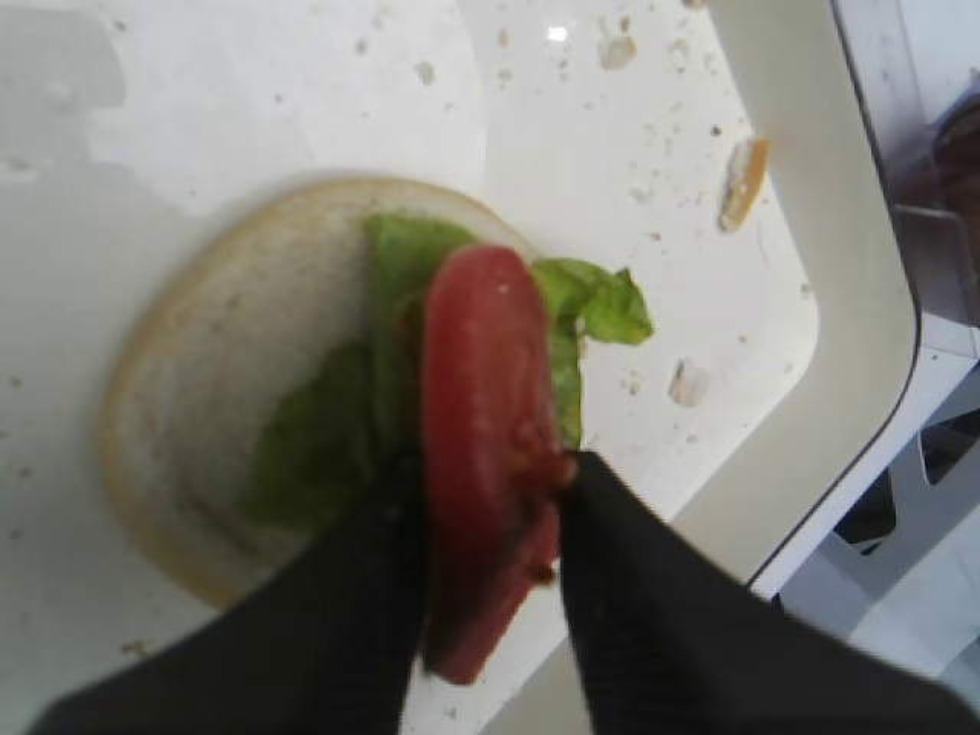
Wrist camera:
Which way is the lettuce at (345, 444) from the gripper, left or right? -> Pretty sure it's left.
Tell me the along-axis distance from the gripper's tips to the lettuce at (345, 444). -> 0.016 m from the fingertips.
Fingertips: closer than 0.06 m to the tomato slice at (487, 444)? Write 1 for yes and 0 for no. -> 1
